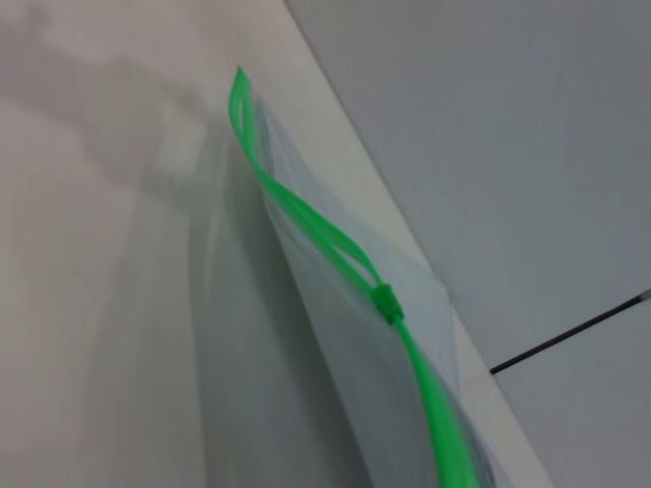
Estimate the distance between the camera and the spot at pixel (3, 321). No need to be exact.
23 centimeters.

Is the spot at pixel (101, 71) nearer to the camera than the spot at pixel (572, 147), or the other way round?
The spot at pixel (101, 71).

Given the spot at pixel (576, 232) and the spot at pixel (402, 115), return the one farther from the camera.
The spot at pixel (402, 115).

I'm wondering how far the spot at pixel (402, 115) is from the spot at pixel (101, 71). No need to be exact.
23 centimeters.

Estimate depth: the spot at pixel (625, 362). No need to be exact.
39 centimeters.

What's the depth to the spot at pixel (468, 236)? No need to be exact.
44 centimeters.

If you stretched a string from the spot at pixel (468, 236) straight to the spot at pixel (625, 362), how long would it be? No need to be exact.
13 centimeters.

